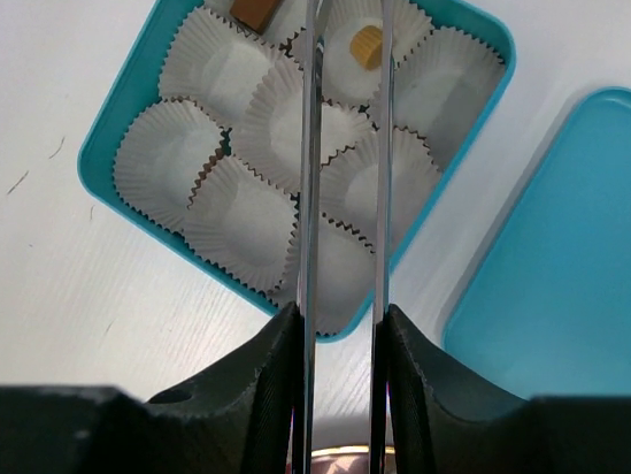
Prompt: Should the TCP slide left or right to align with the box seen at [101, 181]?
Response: Left.

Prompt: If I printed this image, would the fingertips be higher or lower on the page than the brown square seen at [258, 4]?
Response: Lower.

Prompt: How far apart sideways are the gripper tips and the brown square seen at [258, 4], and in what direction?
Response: Left: 5.4 cm.

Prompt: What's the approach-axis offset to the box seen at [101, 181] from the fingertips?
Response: 12.6 cm.

